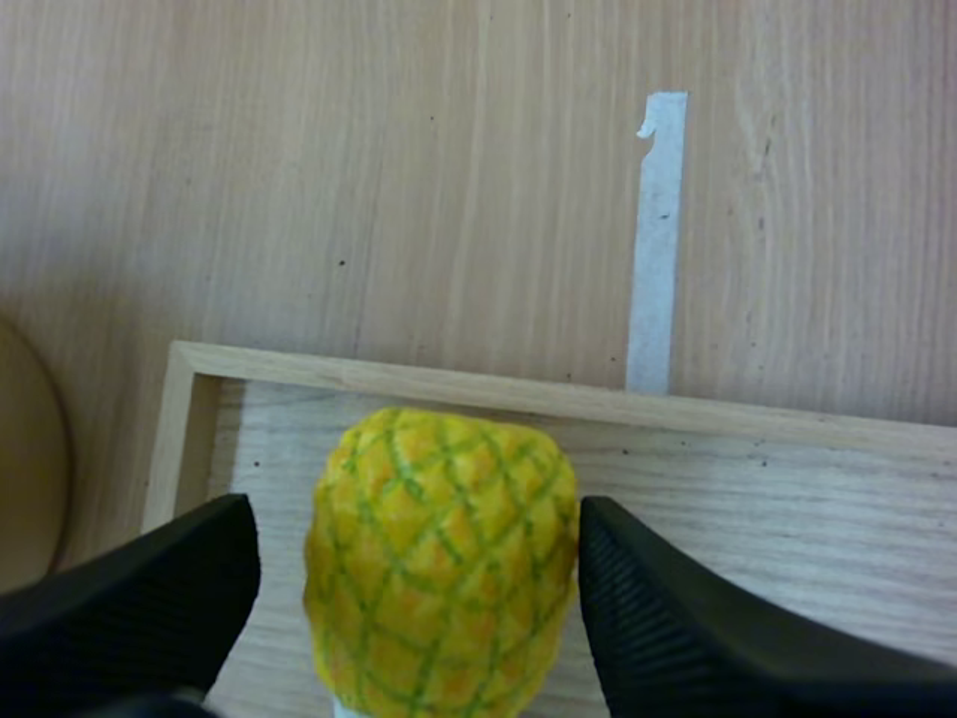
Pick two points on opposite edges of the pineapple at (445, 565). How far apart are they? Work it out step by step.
Physical size ≈ 5.4 cm
Opposite edges: (306, 558), (572, 573)
Apparent size = √((572 − 306)² + (573 − 558)²) = 266 px
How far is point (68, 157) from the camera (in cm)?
19.2
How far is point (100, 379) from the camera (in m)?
0.183
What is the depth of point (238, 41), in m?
0.189
